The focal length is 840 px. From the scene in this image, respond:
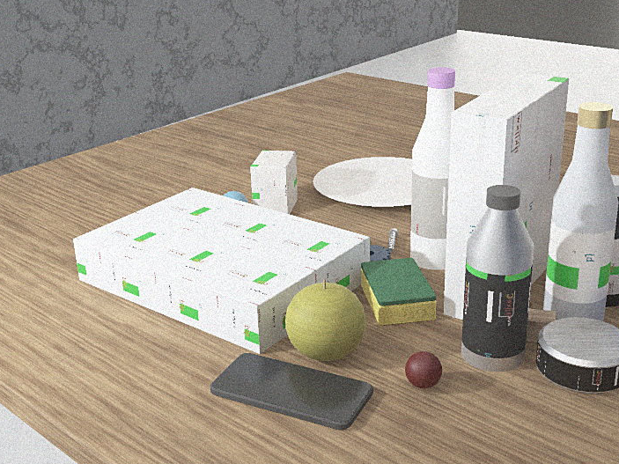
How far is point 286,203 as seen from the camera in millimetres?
1138

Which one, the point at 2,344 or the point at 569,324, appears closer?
the point at 569,324

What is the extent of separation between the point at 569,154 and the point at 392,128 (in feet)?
1.040

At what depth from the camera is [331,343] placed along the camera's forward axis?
785 millimetres

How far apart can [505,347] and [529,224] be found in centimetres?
16.9

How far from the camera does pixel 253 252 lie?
0.924m

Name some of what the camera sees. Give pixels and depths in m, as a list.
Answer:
- ball (423, 370): 0.756 m
- box (219, 263): 0.900 m
- phone (293, 390): 0.764 m
- sponge (398, 291): 0.882 m

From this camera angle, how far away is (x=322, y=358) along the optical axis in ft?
2.623

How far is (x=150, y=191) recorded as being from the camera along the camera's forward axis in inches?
49.36

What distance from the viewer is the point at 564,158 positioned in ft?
4.364

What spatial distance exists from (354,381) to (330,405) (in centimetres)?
4.2

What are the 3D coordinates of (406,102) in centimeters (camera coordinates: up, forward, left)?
(25.6, 165.6, -19.1)

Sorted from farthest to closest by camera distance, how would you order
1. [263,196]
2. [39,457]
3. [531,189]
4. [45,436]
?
[39,457] > [263,196] > [531,189] > [45,436]

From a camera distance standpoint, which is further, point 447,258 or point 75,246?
point 75,246

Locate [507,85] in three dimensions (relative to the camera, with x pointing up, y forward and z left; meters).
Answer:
(0.154, 0.886, -0.209)

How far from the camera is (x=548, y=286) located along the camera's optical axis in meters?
0.851

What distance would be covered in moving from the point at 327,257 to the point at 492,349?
210mm

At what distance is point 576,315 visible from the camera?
0.836 m
